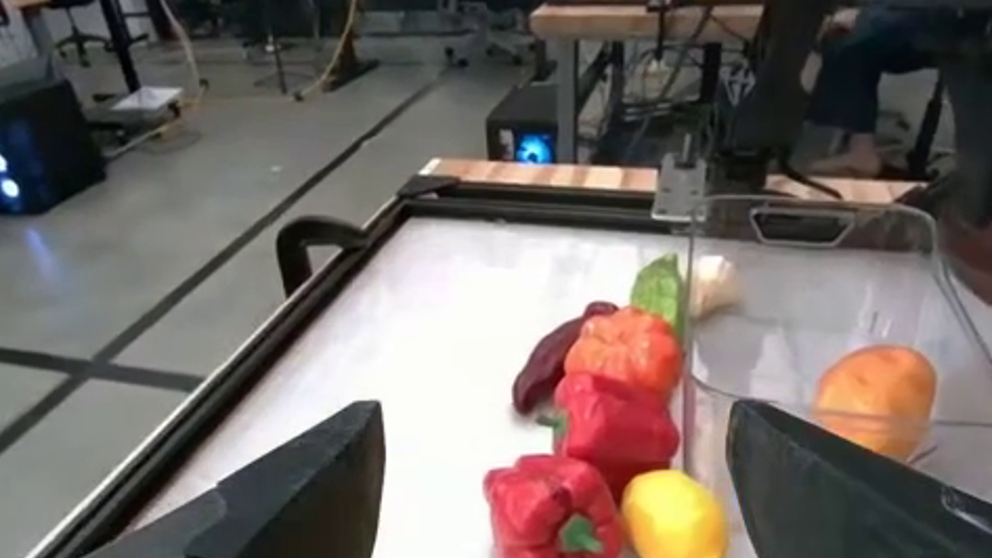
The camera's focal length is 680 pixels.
[INFO] end effector line-up move for the lemon at (x=676, y=519): 3.3 in to the right, then 6.5 in down
[INFO] Image up/down needed from the gripper axis for the red pepper at (x=550, y=498): Down
[INFO] the lemon at (x=676, y=519) along-axis offset from the gripper tips: 7.9 in
